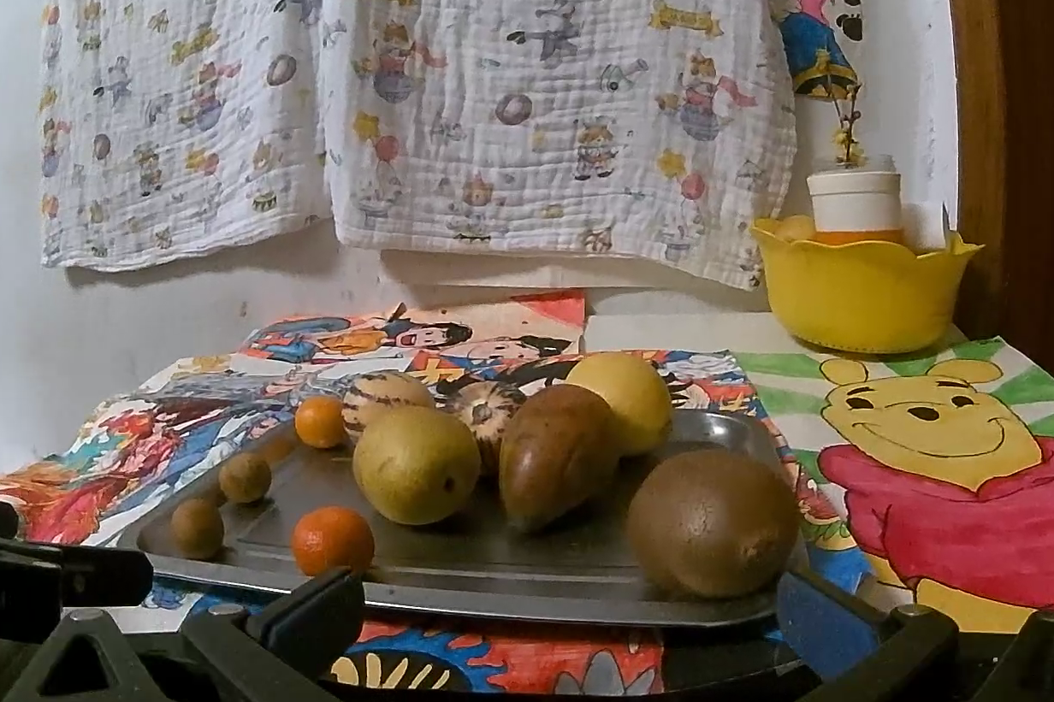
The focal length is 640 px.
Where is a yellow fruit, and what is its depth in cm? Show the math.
Pixel: (622, 379)
Edge pixels: (595, 353), (662, 443)
Span in pixels = √((662 - 595)² + (443 - 353)²) = 112 px
Actual span ≈ 6.0 cm
Depth = focal length · actual span / span in pixels = 640 · 6.0 / 112 = 34.3 cm
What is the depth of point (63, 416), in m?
0.805
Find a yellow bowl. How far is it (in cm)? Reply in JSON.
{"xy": [860, 297], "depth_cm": 45.8}
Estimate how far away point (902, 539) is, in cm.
26.1
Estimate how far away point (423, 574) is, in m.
0.254
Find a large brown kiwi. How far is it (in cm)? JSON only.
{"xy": [713, 525], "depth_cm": 19.5}
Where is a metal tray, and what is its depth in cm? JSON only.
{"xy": [574, 571], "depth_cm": 25.1}
